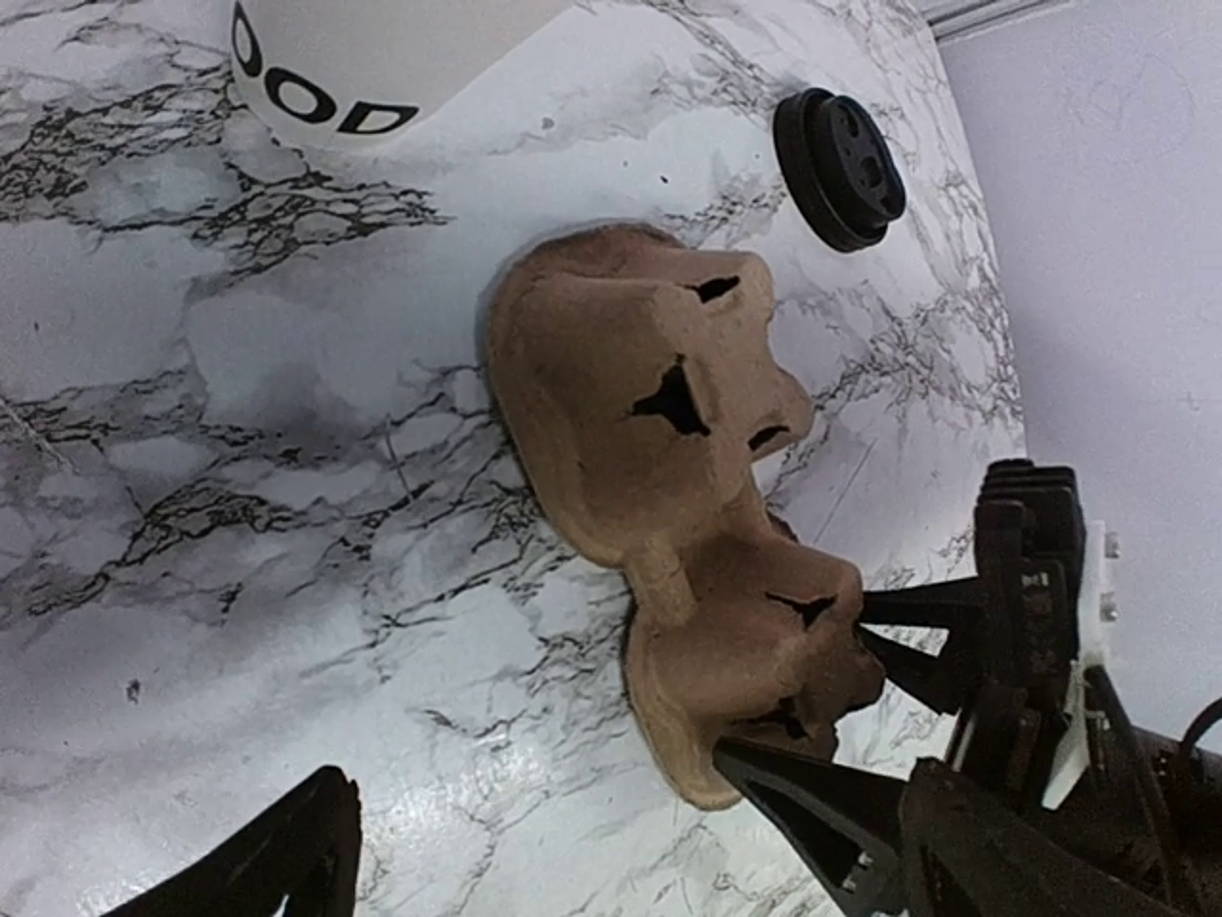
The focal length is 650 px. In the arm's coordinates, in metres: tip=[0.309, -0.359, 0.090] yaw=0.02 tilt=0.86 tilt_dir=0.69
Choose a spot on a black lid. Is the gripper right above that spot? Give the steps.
Black lid: at (833, 153)
Going straight down, the gripper lands at: (415, 694)
Offset right in the picture ~ 0.182 m
Offset up in the picture ~ 0.209 m
Picture right, in the arm's axes = (cos(yaw), sin(yaw)) = (cos(0.02), sin(0.02)) = (1.000, 0.020)
Picture up, in the arm's axes = (-sin(yaw), cos(yaw)) = (-0.020, 1.000)
Move = offset right * picture right + offset up * picture up = 0.182 * (1.000, 0.020) + 0.209 * (-0.020, 1.000) = (0.178, 0.213) m
New position = tip + move = (0.309, -0.359) + (0.178, 0.213) = (0.487, -0.146) m
Distance to move = sqrt(0.178**2 + 0.213**2) = 0.278 m
Lined up (within 0.02 m)? 0.278 >= 0.02, so no
